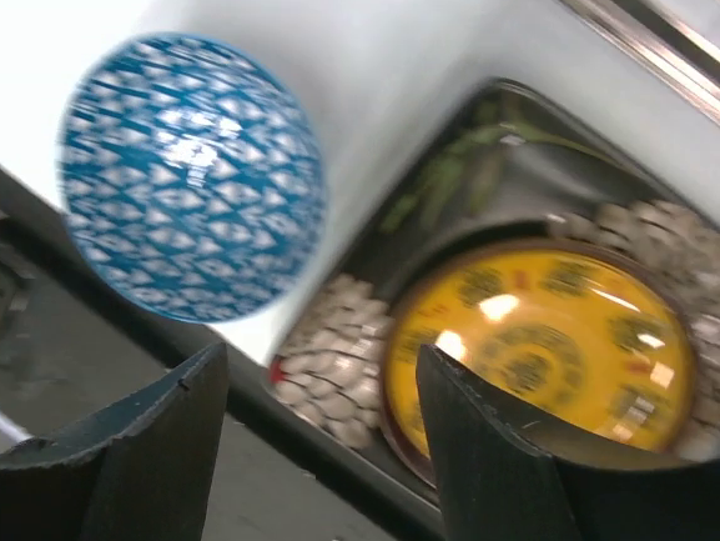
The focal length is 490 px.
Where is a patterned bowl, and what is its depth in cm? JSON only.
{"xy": [191, 174], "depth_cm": 24.0}
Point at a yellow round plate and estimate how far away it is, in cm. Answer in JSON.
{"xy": [560, 324], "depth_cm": 23.6}
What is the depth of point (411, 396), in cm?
26.4
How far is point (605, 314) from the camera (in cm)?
22.8
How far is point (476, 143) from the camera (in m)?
0.21
